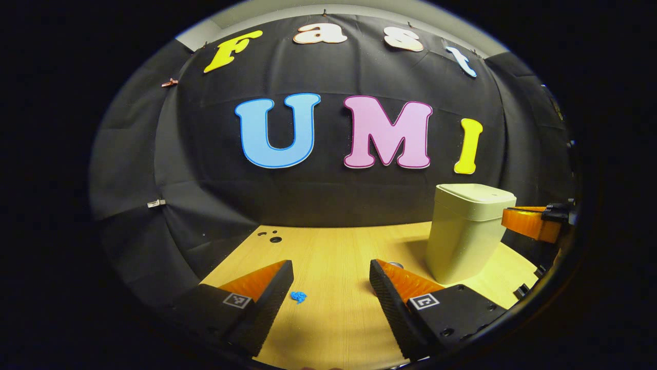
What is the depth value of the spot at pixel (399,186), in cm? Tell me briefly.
Somewhere near 61.7cm.
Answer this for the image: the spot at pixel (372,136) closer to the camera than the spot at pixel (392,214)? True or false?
True.
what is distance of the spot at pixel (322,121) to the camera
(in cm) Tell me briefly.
I'd say 54.6cm.
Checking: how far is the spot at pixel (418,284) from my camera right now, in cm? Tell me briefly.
9.1cm or so.
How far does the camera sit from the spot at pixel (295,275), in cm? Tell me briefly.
42.2cm, roughly.
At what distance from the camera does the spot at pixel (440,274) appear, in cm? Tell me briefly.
The depth is 31.2cm.
